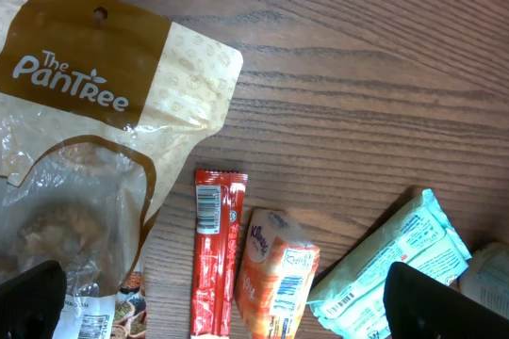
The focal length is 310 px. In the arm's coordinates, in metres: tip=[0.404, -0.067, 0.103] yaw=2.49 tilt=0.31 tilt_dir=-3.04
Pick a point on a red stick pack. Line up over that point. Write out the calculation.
Red stick pack: at (219, 186)
Spot straight below the gripper: (181, 182)
Gap right in the image ≈ 0.024 m
Gap up in the image ≈ -0.002 m
Image right, in the arm's axes = (cos(yaw), sin(yaw)) = (cos(2.49), sin(2.49)) = (-0.795, 0.606)
Image up, in the arm's axes = (-sin(yaw), cos(yaw)) = (-0.606, -0.795)
Move = gap right × image right + gap up × image up = 0.024 × (-0.795, 0.606) + (-0.002) × (-0.606, -0.795) = (-0.018, 0.016) m
New position = tip + move = (0.404, -0.067) + (-0.018, 0.016) = (0.386, -0.051) m
Length of the move = √((-0.018)² + 0.016²) = 0.024 m
Lined up to begin with (within 0.02 m)? 0.024 ≥ 0.02, so no
